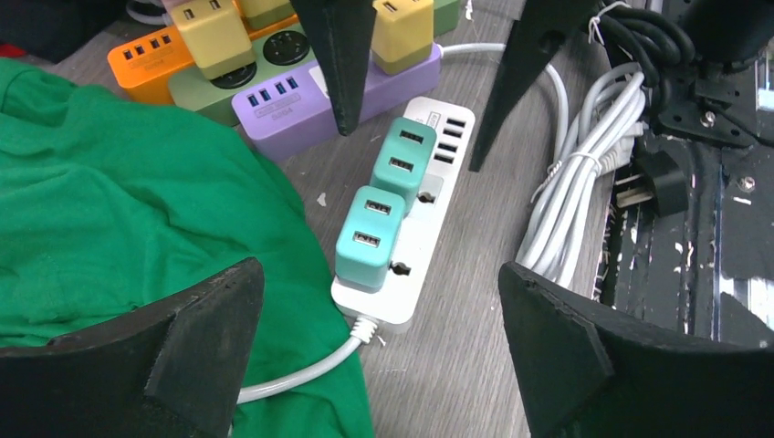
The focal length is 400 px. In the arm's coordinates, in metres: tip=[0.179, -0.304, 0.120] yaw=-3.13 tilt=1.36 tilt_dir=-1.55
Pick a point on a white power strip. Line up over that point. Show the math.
White power strip: pixel (385, 306)
Spot straight below the gripper: (387, 318)
Gap right in the image: about -0.001 m
Gap up in the image: about 0.006 m
Image right, in the arm's axes = (cos(yaw), sin(yaw)) = (cos(-3.13), sin(-3.13)) = (-1.000, -0.012)
Image up, in the arm's axes = (-sin(yaw), cos(yaw)) = (0.012, -1.000)
Move = gap right * image right + gap up * image up = -0.001 * (-1.000, -0.012) + 0.006 * (0.012, -1.000) = (0.001, -0.006) m
New position = tip + move = (0.179, -0.304) + (0.001, -0.006) = (0.180, -0.310) m
Distance to move = sqrt(0.001^2 + (-0.006)^2) = 0.006 m
Lined up before moving (within 0.02 m)? 0.006 < 0.02, so yes
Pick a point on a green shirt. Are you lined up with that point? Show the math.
Green shirt: pixel (143, 201)
Spot straight below the gripper: (387, 318)
Gap right in the image: about -0.151 m
Gap up in the image: about 0.071 m
Image right, in the arm's axes = (cos(yaw), sin(yaw)) = (cos(-3.13), sin(-3.13)) = (-1.000, -0.012)
Image up, in the arm's axes = (-sin(yaw), cos(yaw)) = (0.012, -1.000)
Move = gap right * image right + gap up * image up = -0.151 * (-1.000, -0.012) + 0.071 * (0.012, -1.000) = (0.152, -0.069) m
New position = tip + move = (0.179, -0.304) + (0.152, -0.069) = (0.331, -0.373) m
Distance to move = sqrt(0.152^2 + (-0.069)^2) = 0.167 m
Lined up (within 0.02 m)? 0.167 >= 0.02, so no
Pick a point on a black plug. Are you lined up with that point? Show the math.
Black plug: pixel (656, 184)
Spot straight below the gripper: (387, 318)
Gap right in the image: about 0.166 m
Gap up in the image: about 0.079 m
Image right, in the arm's axes = (cos(yaw), sin(yaw)) = (cos(-3.13), sin(-3.13)) = (-1.000, -0.012)
Image up, in the arm's axes = (-sin(yaw), cos(yaw)) = (0.012, -1.000)
Move = gap right * image right + gap up * image up = 0.166 * (-1.000, -0.012) + 0.079 * (0.012, -1.000) = (-0.165, -0.081) m
New position = tip + move = (0.179, -0.304) + (-0.165, -0.081) = (0.014, -0.385) m
Distance to move = sqrt((-0.165)^2 + (-0.081)^2) = 0.184 m
Lined up (within 0.02 m)? 0.184 >= 0.02, so no
